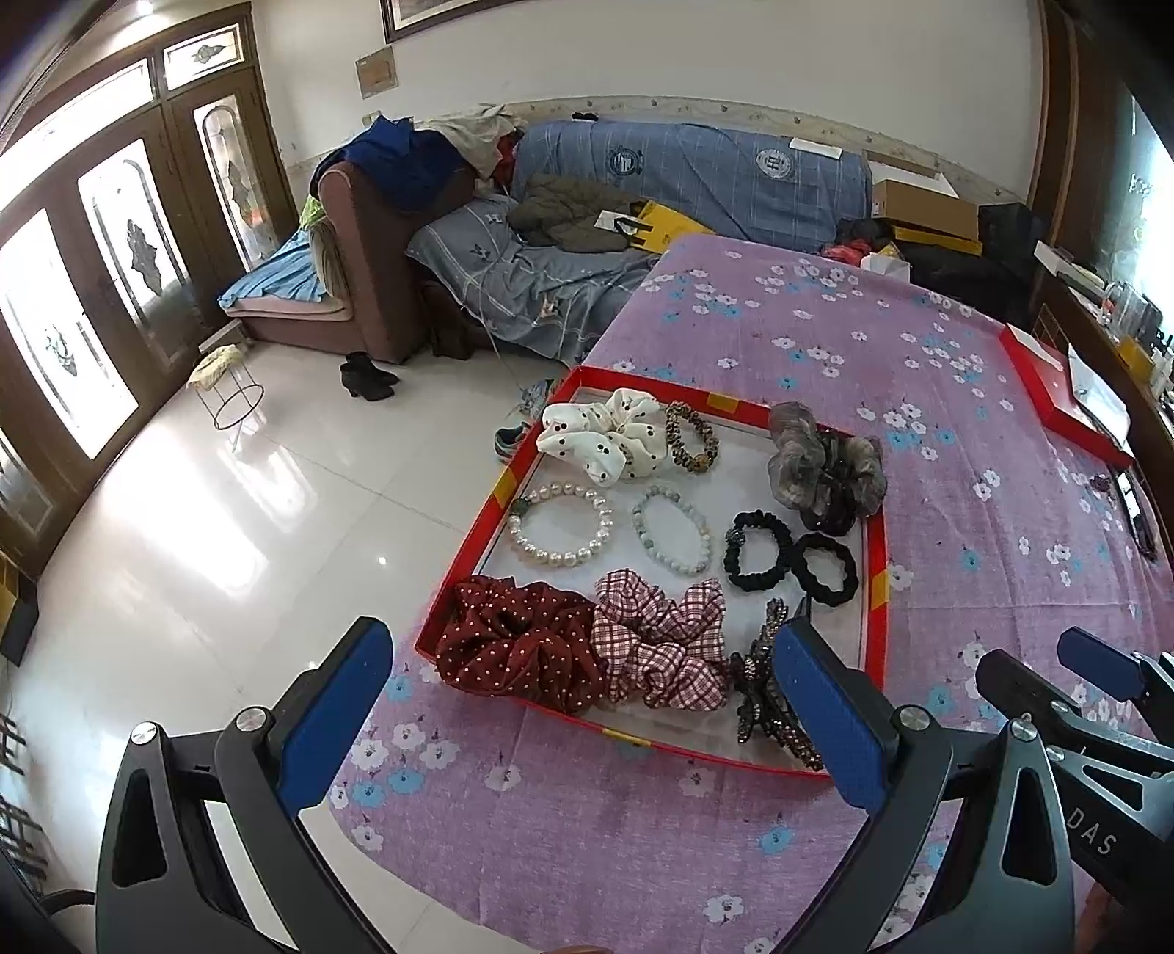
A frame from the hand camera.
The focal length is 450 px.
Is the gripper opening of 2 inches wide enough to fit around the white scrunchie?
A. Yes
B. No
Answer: B
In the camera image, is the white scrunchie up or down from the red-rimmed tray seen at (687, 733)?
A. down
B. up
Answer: B
